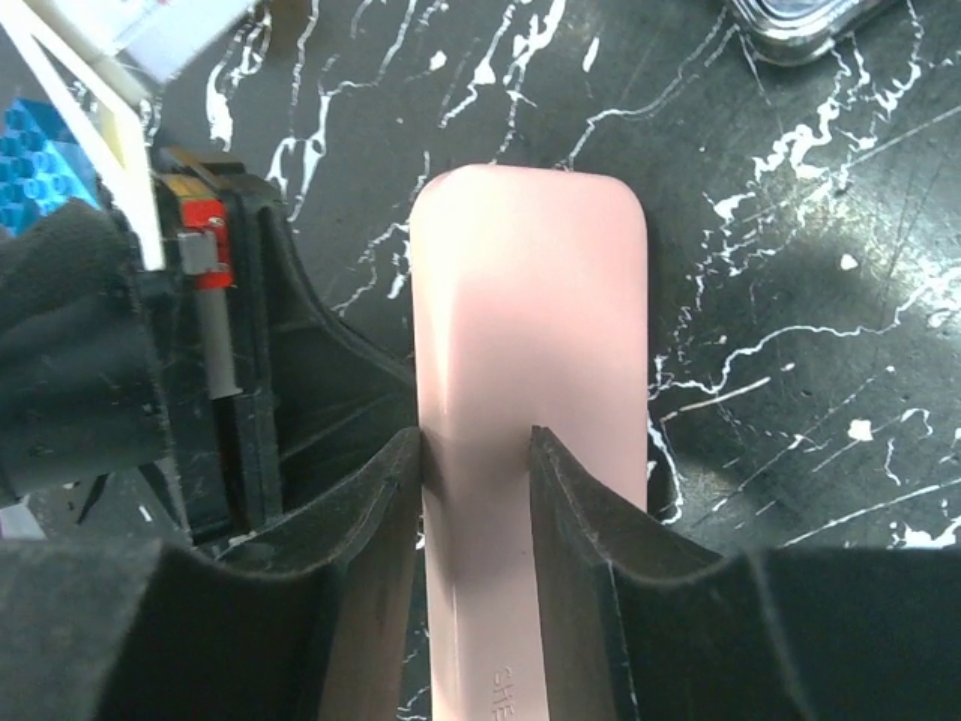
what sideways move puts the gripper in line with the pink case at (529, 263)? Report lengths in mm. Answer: My estimate is 13 millimeters to the right.
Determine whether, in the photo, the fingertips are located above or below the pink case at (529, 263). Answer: In the photo, the fingertips are below the pink case at (529, 263).
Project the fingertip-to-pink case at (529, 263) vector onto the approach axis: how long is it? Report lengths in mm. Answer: Close to 33 millimeters.
